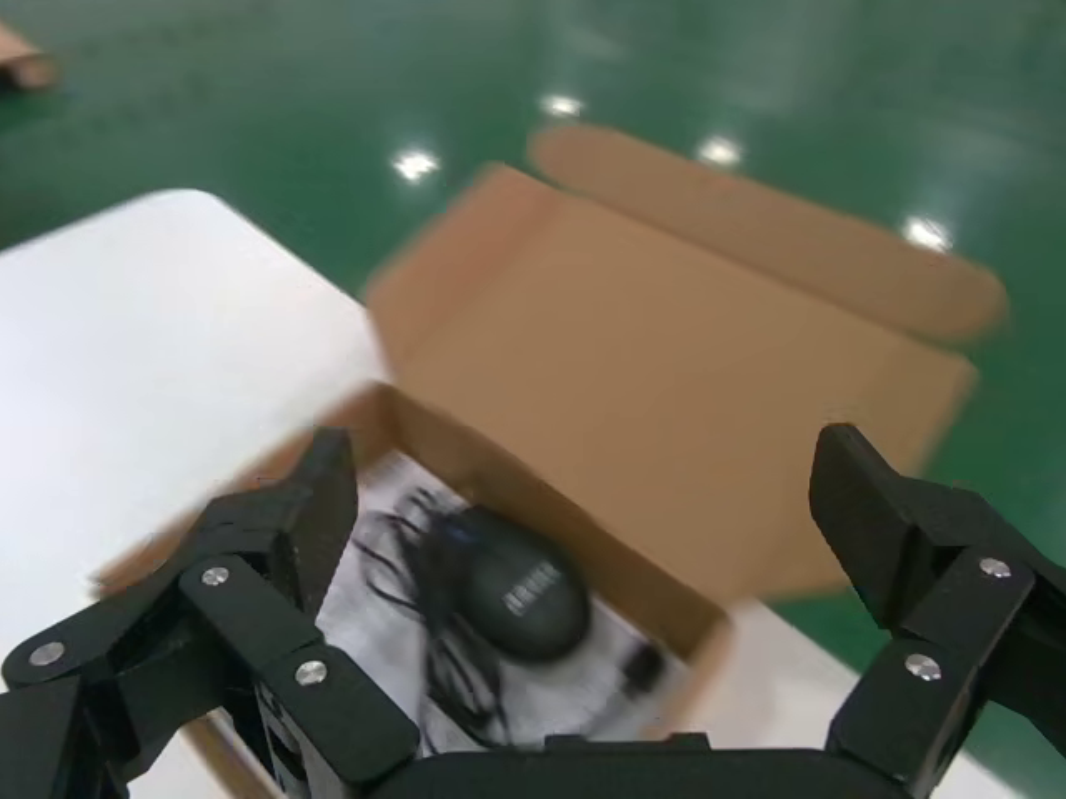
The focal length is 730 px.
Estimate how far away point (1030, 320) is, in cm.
148.9
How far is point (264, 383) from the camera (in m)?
0.495
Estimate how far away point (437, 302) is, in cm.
43.5
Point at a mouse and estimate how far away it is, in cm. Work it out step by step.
Pixel: (522, 590)
Opposite edges: (448, 531), (580, 642)
Apparent span = √((580 − 448)² + (642 − 531)²) = 172 px
Physical span ≈ 8.5 cm
Distance = focal length × physical span ÷ apparent span = 730 × 8.5 ÷ 172 = 36.1 cm
